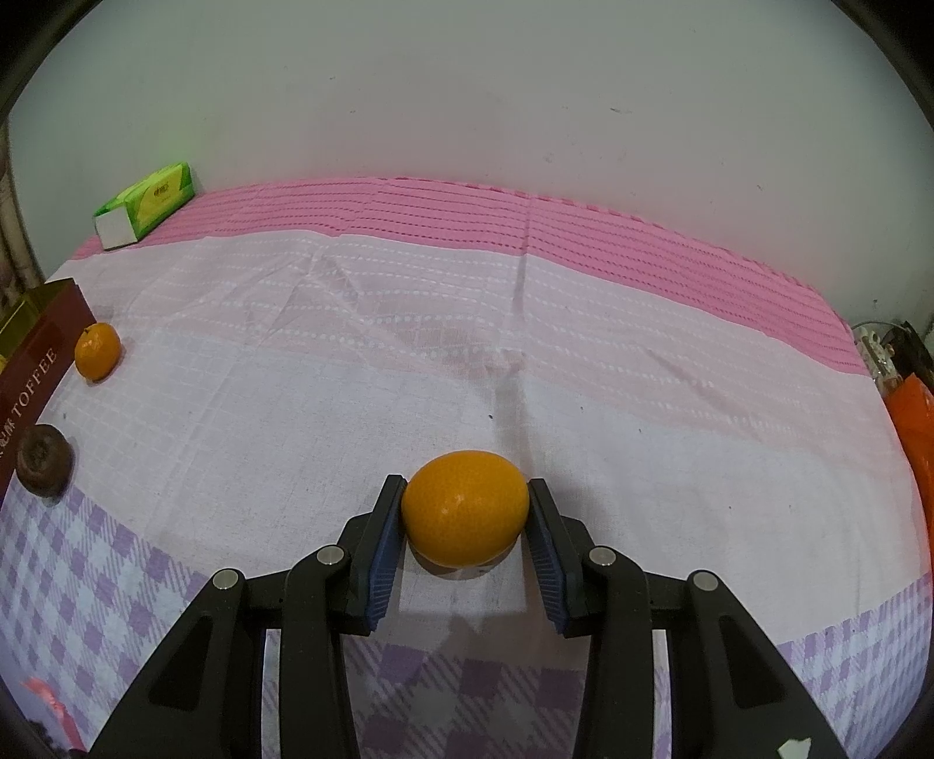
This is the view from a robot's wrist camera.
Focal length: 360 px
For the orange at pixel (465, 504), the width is 3.7 cm.
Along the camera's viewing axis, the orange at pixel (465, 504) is 9.4 cm out.
